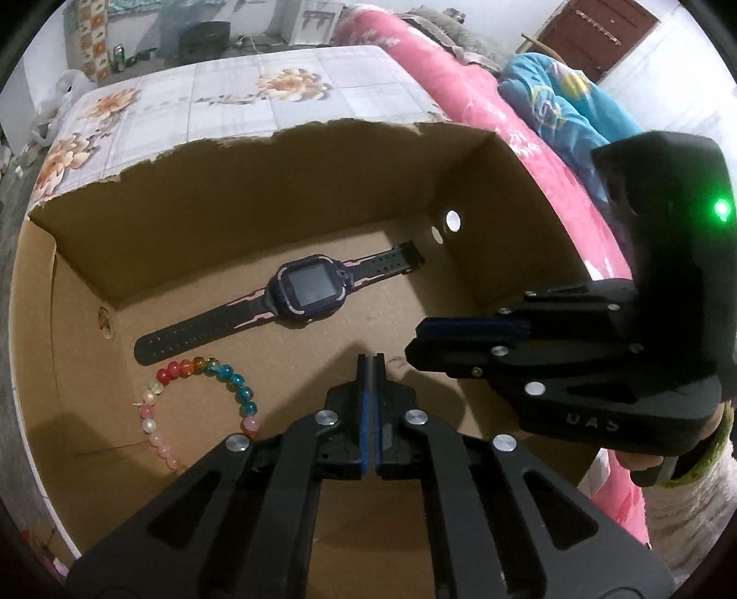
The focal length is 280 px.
In camera coordinates, the spot at pixel (310, 237) has a depth of 207 mm.
Seen from the camera, the spot at pixel (466, 410) lies further off than the spot at pixel (216, 412) by about 58 mm.
The distance from the camera to the spot at pixel (435, 221) is 259 mm.
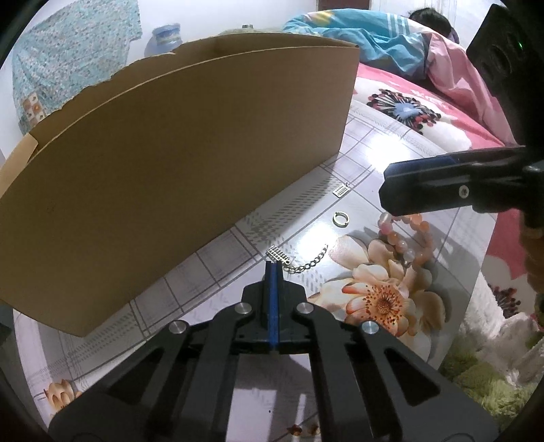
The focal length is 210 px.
In camera coordinates, the spot at pixel (214, 74) has a depth of 65 mm.
Seen from the camera, the spot at pixel (261, 101) lies further off than the spot at pixel (182, 372) by about 42 mm.
The distance from the camera to the spot at pixel (175, 225) is 105 mm.
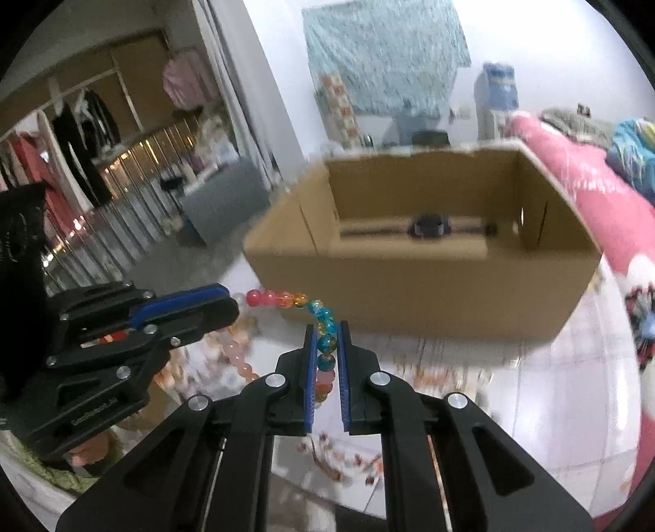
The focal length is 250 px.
In camera coordinates, the spot at pixel (311, 176) has a depth of 329 mm.
Seen from the camera, the spot at pixel (224, 115) lies further off than the spot at pixel (514, 382) by about 1506 mm.
The distance from the camera to the spot at pixel (373, 68) is 1531 mm.
